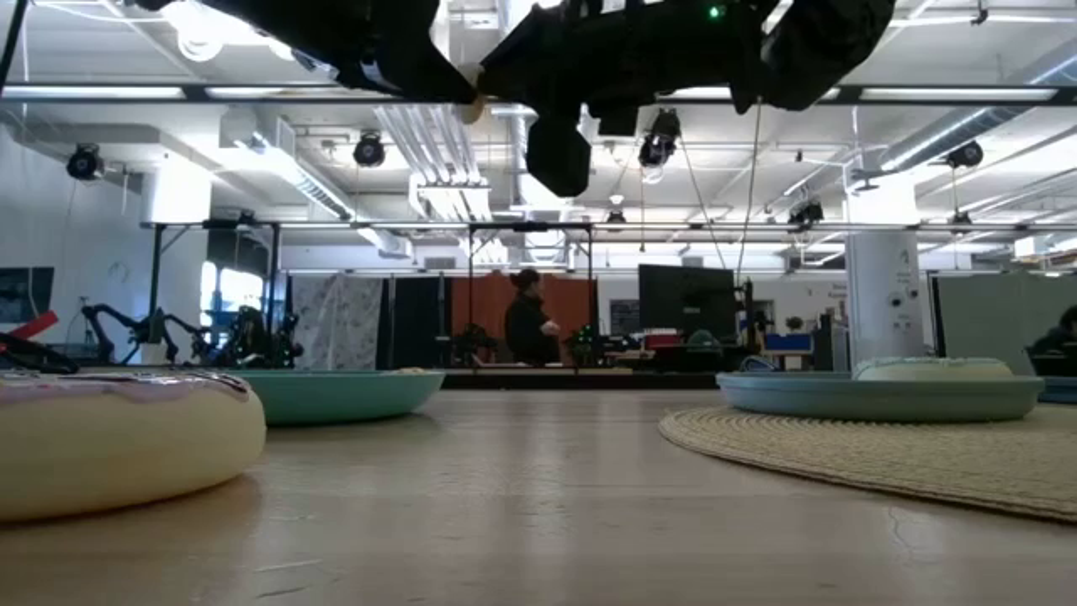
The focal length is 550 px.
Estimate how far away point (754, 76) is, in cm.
33.1
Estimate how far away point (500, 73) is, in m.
0.409
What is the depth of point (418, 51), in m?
0.308
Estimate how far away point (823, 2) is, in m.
0.323
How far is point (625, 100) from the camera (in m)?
0.406
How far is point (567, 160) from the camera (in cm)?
37.2
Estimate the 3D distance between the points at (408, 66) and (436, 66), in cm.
8.2
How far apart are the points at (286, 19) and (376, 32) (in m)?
0.074
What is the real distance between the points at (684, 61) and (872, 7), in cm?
11.7
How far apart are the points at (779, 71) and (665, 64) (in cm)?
7.5
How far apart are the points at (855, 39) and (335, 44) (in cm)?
31.6
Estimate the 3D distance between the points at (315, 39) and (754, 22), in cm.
27.1
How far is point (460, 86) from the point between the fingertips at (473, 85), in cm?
4.3
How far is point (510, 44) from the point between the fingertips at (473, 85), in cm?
5.2
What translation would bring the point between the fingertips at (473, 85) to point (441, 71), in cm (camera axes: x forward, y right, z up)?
-5.7, -1.6, -1.3
